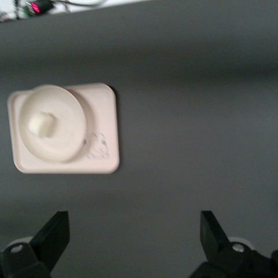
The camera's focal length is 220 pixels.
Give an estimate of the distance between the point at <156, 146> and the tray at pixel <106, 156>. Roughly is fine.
About 0.13 meters.
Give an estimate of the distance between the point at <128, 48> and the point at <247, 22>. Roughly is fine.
About 0.27 meters.
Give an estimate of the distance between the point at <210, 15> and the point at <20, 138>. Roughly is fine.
About 0.58 meters.
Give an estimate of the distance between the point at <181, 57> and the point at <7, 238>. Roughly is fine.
About 0.71 meters.
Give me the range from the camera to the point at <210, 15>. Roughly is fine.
Around 0.49 meters.
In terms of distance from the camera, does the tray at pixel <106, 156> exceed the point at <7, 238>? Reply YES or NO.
NO
